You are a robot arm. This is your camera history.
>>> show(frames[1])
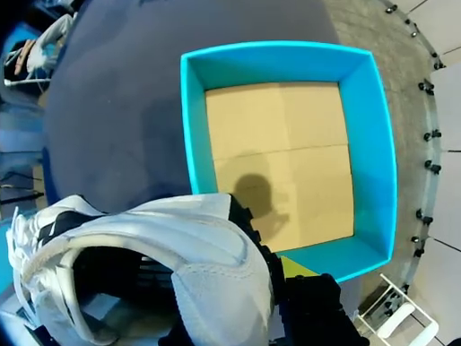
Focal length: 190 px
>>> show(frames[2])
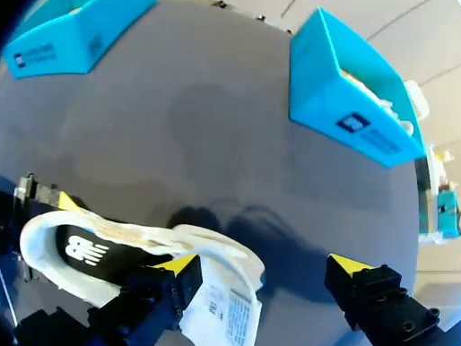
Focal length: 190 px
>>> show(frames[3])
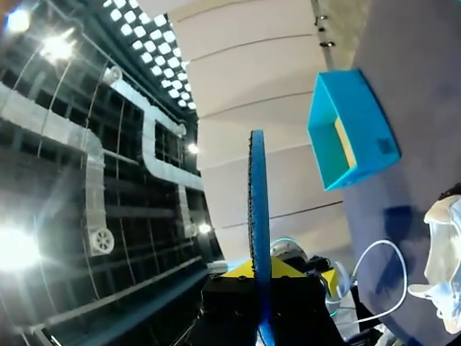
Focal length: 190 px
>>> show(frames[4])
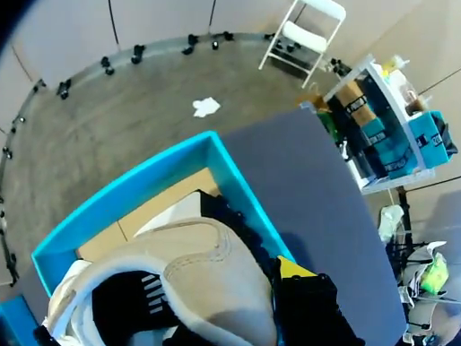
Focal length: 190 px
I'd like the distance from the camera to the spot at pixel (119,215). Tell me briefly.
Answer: 300 mm from the camera.
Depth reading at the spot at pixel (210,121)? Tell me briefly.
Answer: 1273 mm from the camera.
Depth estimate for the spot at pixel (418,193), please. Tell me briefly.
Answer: Roughly 1122 mm from the viewpoint.
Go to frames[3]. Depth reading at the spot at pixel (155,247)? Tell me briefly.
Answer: Close to 5097 mm.
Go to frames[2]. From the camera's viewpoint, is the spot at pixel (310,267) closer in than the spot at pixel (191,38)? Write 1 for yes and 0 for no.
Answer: 1
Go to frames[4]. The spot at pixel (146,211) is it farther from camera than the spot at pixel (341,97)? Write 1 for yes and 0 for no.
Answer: 0
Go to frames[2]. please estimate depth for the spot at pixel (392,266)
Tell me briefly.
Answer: Around 337 mm.
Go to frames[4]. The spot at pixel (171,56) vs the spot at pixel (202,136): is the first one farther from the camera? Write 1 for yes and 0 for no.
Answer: 1
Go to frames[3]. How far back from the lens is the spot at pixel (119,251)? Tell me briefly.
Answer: Estimated at 3926 mm.
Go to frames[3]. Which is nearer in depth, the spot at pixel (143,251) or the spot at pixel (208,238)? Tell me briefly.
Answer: That's the spot at pixel (143,251).
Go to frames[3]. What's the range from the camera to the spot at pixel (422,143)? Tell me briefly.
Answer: The depth is 238 mm.
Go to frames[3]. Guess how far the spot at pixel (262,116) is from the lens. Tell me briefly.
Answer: The depth is 2122 mm.
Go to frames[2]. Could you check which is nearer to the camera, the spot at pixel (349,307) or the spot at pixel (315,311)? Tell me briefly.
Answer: The spot at pixel (349,307) is closest.
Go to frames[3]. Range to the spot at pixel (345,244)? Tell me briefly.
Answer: Its depth is about 1706 mm.
